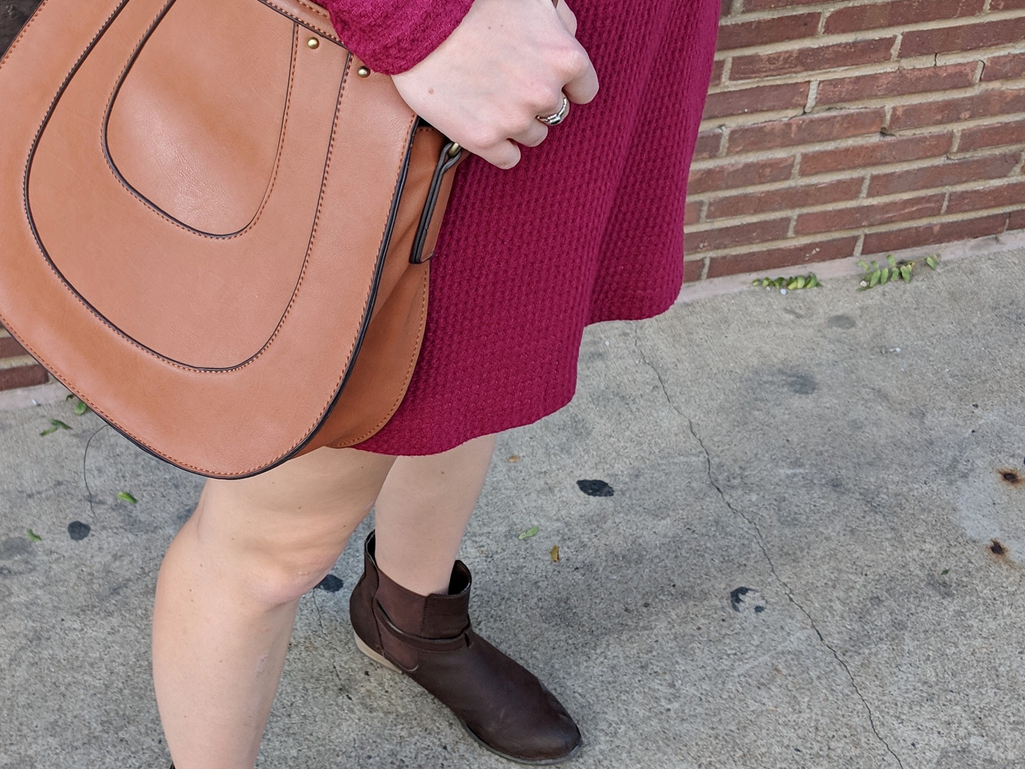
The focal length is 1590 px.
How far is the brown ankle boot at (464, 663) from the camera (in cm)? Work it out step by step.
Opposite edges: (363, 570), (581, 741)
True span ≈ 29.7 cm
Span in the image = √((581 - 363)² + (741 - 570)²) = 277 px
Distance from the camera = focal length · true span / span in the image = 1590 · 29.7 / 277 = 170.5 cm
